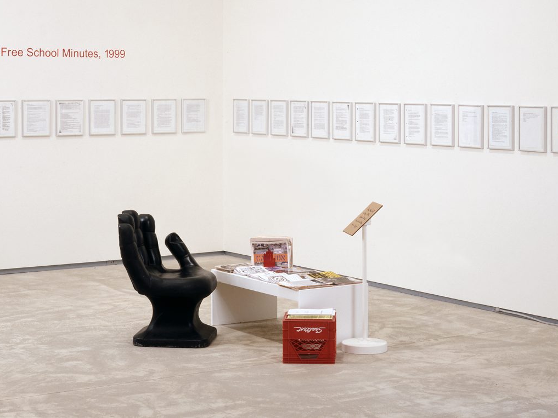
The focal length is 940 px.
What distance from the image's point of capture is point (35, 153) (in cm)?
1039

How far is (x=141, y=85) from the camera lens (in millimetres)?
11006

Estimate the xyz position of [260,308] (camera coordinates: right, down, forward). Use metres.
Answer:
(-0.16, 0.85, 7.99)

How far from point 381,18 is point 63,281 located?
14.0 feet

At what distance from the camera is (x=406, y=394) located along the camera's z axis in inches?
228

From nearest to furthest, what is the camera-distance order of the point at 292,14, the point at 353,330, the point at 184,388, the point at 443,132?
the point at 184,388, the point at 353,330, the point at 443,132, the point at 292,14

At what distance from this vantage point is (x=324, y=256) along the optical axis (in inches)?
401

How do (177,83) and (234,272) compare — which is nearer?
(234,272)

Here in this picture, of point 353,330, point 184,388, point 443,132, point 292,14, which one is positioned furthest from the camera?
point 292,14

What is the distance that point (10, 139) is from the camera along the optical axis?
1027 centimetres

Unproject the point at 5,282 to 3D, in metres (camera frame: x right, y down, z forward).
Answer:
(-2.86, 0.77, 9.73)

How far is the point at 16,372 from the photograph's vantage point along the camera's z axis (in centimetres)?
626

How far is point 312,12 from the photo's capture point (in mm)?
10140

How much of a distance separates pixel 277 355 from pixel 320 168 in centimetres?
370

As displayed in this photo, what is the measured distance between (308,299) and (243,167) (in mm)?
4586

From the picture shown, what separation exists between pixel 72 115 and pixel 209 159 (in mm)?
1847

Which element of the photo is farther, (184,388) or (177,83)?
(177,83)

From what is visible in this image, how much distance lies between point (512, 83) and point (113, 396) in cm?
445

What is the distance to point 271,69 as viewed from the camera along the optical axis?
424 inches

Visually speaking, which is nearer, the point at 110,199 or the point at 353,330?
the point at 353,330

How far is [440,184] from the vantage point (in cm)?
881

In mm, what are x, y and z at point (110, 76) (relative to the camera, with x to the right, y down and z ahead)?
(-1948, -1535, 10782)

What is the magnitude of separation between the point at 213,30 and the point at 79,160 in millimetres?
2346
